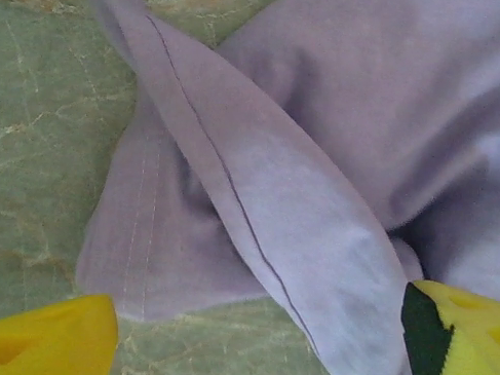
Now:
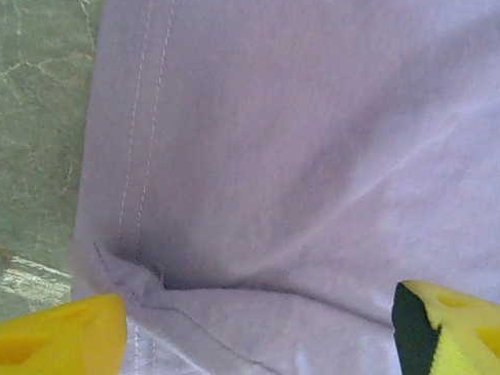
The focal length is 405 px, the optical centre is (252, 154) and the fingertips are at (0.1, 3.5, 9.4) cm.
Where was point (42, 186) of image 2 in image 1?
[76, 205]
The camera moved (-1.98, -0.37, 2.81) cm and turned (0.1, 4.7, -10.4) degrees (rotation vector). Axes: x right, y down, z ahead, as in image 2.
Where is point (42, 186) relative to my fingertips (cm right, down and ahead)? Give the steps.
Same point in image 1: (76, 205)
Lens distortion: small
Without the rotation = (76, 205) rotated by (-0.1, -4.7, 10.4) degrees = (28, 171)
Shift in y = 171 - 186 = -15 px
Pixels from centre = 171 - 154 = 17 px
Depth = (focal length · move down - pixels from centre · move ahead) / shift = (405 · (-0.37) - 17 · 2.81) / (-15) = (-149.85 - 47.77) / (-15) = -197.62 / (-15) = 13.2 cm
Right of the camera = (x - centre x) · depth / focal length = (42 - 252) · 13.2 / 405 = -6.8 cm
Down from the camera = (y - centre y) · depth / focal length = (186 - 154) · 13.2 / 405 = 1.0 cm
Offset = (right, down, depth) - fingertips = (-6.8, 1.0, 13.2) - (0.1, 3.5, 9.4) = (-6.9, -2.5, 3.8) cm
Between the fingers? no
